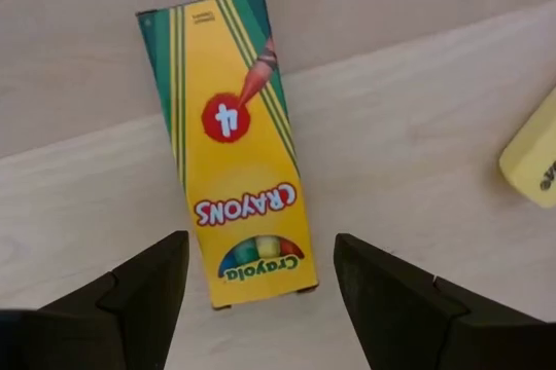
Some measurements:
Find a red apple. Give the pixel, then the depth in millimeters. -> The camera can't see the red apple from here.
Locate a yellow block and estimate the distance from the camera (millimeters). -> column 530, row 154, 115 millimetres
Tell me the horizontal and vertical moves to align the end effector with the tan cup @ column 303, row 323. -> This image doesn't seem to have a tan cup in it.
